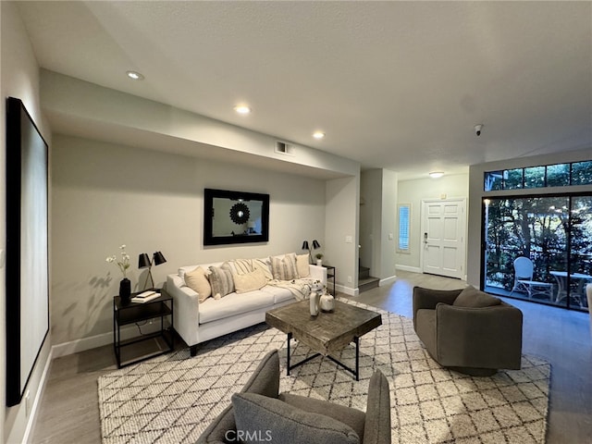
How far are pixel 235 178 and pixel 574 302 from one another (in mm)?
6007

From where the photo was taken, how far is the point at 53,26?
1588 mm

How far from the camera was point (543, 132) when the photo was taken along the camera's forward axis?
3.30 metres

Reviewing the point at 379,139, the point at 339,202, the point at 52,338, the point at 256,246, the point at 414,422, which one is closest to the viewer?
the point at 414,422

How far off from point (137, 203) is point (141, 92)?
1.33 metres

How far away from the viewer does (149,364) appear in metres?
2.58

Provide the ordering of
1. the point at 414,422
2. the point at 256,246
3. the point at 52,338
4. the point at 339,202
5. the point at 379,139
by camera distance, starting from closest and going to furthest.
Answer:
the point at 414,422 < the point at 52,338 < the point at 379,139 < the point at 256,246 < the point at 339,202

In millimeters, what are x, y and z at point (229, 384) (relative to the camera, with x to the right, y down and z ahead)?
(-594, 1457, 2301)

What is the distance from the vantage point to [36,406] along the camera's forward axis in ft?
6.16

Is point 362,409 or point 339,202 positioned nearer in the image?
point 362,409

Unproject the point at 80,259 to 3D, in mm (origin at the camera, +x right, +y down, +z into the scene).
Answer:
(-2366, 412, 2820)

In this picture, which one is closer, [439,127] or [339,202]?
[439,127]

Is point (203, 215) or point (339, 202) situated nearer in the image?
point (203, 215)

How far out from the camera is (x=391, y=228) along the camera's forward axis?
242 inches

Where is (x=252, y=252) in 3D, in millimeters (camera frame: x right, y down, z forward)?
(-724, 521, 4312)

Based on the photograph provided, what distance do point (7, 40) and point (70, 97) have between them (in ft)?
3.16

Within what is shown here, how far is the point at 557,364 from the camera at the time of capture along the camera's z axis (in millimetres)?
2682

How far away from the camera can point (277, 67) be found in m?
1.98

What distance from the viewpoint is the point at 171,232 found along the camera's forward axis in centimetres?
344

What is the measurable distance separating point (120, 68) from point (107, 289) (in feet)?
7.69

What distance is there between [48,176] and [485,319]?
13.8ft

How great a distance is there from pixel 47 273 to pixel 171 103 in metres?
1.94

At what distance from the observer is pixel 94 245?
289 cm
